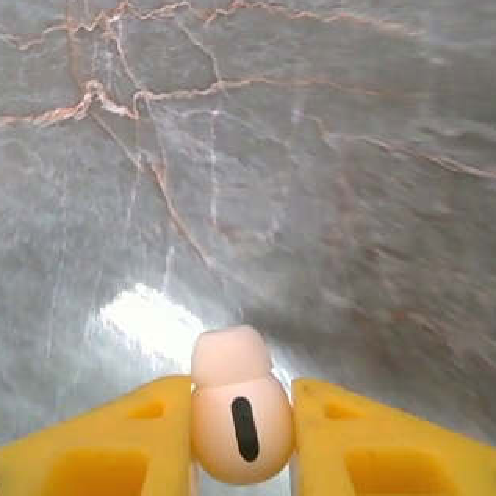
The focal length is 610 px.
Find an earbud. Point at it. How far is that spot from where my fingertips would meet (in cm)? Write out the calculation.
Where the fingertips would meet: pixel (249, 408), depth ≈ 9.3 cm
Earbud: pixel (243, 413), depth ≈ 8.4 cm
Forward = object depth - fingertip depth = 8.4 - 9.3 = -0.9 cm
Right of the fingertips ≈ -0.1 cm
Down from the fingertips ≈ -0.3 cm
Distance = √(forward² + right² + down²) = √((-0.9)² + (-0.1)² + (-0.3)²) = 1.0 cm
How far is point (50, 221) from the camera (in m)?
0.137
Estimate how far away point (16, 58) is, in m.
0.138
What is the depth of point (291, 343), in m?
0.120
